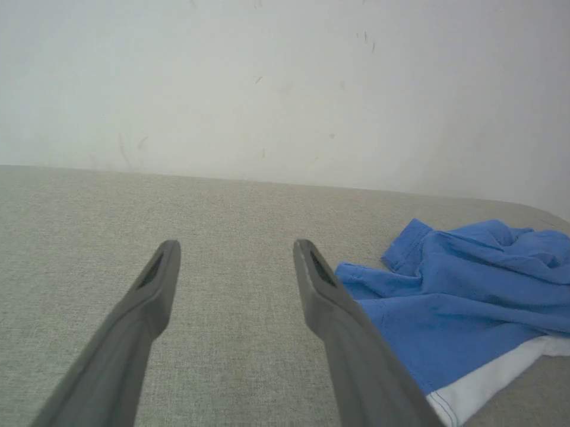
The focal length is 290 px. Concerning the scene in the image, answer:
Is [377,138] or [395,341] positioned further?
[377,138]

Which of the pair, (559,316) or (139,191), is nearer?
(559,316)

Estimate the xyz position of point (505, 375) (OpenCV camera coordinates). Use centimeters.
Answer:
(16.6, 12.2, 22.6)

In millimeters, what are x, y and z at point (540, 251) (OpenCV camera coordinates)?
(225, 34, 275)

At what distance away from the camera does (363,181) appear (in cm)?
65.4

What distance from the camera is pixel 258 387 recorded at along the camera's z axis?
18.0 centimetres

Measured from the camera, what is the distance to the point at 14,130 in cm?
47.1

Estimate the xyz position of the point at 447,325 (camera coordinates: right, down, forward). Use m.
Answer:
(0.130, 0.090, 0.242)

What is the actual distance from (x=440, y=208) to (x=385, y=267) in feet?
0.721

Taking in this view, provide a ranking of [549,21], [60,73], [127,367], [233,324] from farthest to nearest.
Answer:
[549,21], [60,73], [233,324], [127,367]

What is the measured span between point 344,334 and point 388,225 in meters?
0.329

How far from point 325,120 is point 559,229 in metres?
0.420

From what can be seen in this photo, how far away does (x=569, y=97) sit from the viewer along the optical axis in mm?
619

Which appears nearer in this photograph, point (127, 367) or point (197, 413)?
point (127, 367)

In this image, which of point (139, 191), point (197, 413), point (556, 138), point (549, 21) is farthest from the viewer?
point (556, 138)

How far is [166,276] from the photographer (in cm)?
8.0

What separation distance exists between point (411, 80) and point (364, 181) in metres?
0.204

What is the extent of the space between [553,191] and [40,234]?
40.05 inches

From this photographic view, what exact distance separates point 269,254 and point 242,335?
0.094 m

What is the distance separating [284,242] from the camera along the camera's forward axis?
0.303 meters

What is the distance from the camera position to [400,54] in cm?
52.1

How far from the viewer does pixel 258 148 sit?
0.572 meters

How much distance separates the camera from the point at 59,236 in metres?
0.252
